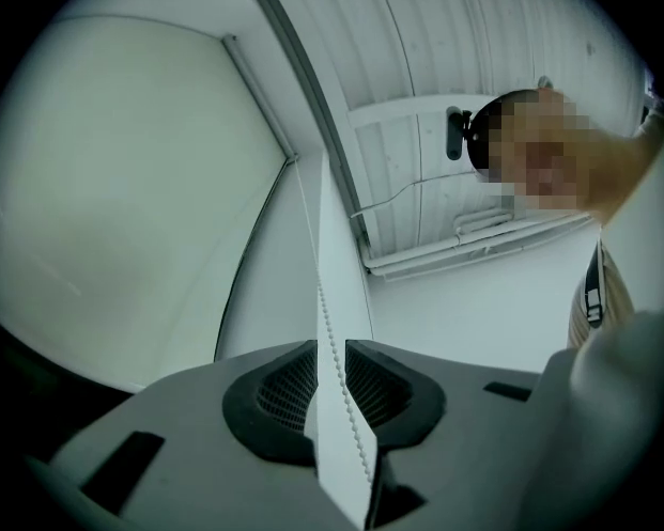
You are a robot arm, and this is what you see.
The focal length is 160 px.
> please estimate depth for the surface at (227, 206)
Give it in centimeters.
37.2 cm.
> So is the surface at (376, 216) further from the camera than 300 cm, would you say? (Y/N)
N.
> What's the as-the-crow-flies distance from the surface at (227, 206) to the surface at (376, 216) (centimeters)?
150.4 cm.
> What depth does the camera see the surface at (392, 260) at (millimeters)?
1529 mm.
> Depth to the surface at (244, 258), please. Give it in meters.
0.407 m.
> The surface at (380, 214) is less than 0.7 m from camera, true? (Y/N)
N.
